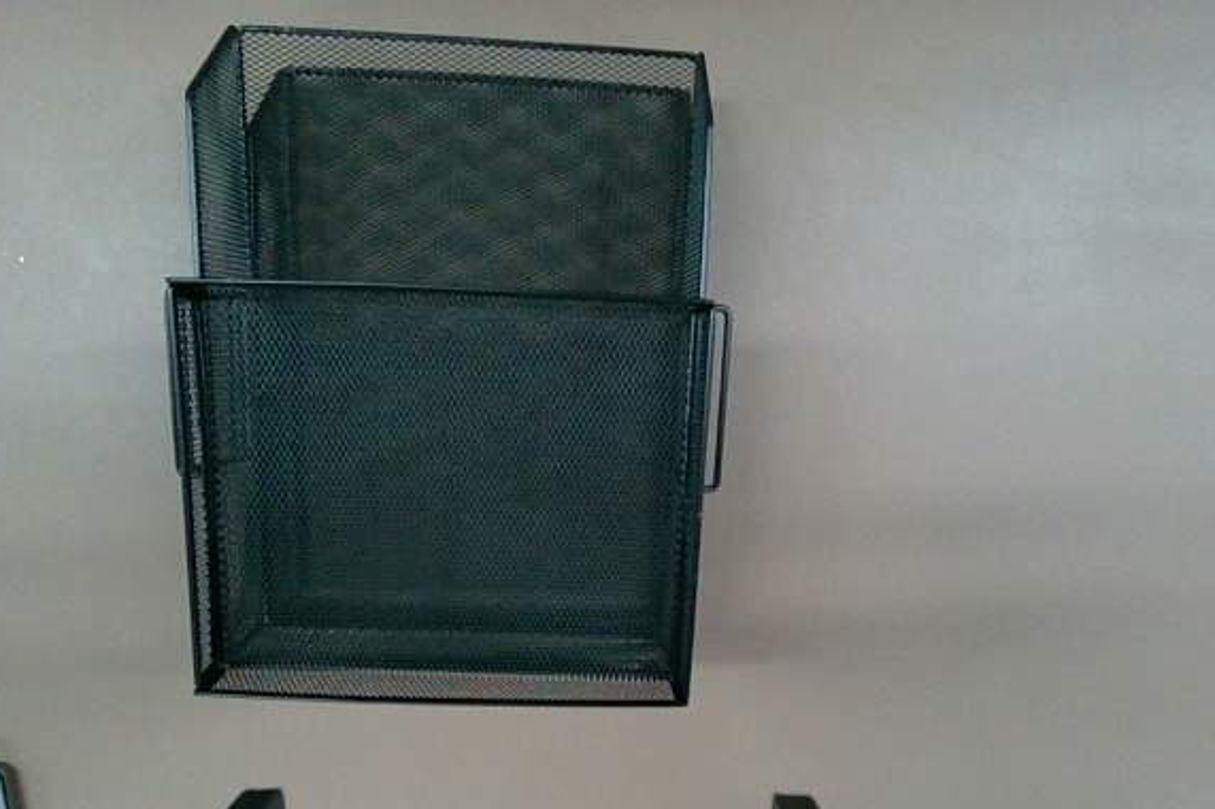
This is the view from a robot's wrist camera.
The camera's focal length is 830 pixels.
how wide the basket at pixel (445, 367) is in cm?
26.0 cm
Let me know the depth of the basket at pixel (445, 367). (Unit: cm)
51.8 cm
